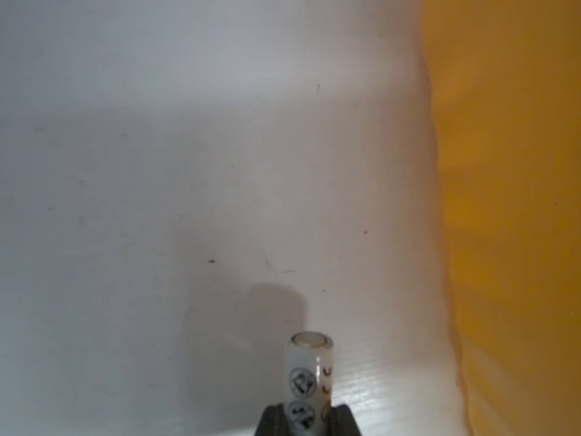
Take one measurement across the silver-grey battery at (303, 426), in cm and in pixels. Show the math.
Physical span ≈ 1.1 cm
Edge pixels: (288, 426), (327, 427)
Span in the image = √((327 − 288)² + (427 − 426)²) = 39 px
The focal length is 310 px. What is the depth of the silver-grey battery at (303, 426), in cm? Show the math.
Depth = focal length × physical span ÷ span in the image = 310 × 1.1 ÷ 39 = 8.7 cm
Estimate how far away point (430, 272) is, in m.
0.103
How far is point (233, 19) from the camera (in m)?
0.085
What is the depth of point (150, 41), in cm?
8.3
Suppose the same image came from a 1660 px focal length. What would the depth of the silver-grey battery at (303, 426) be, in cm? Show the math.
Depth = focal length × physical span ÷ span in the image = 1660 × 1.1 ÷ 39 = 46.8 cm
